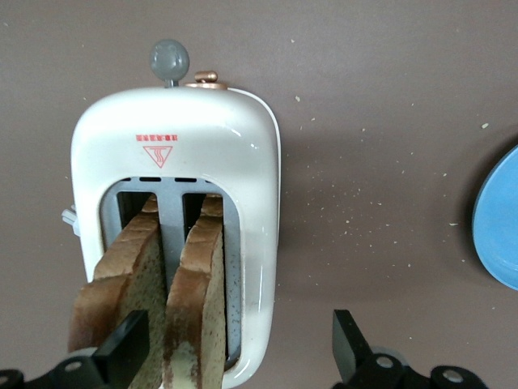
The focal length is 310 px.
<question>From what you can see on screen, is the bread slice near 195,338 up or down from the blue plate near 495,215? Format: JSON</question>
<answer>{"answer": "down"}</answer>
<question>From the camera's view, compared with the blue plate near 495,215, is the bread slice near 195,338 right or left? Format: JSON</question>
<answer>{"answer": "left"}</answer>
<question>Is the bread slice near 195,338 supposed to come closer to the camera or go farther from the camera to get to the blue plate near 495,215? Format: JSON</question>
<answer>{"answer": "farther"}</answer>
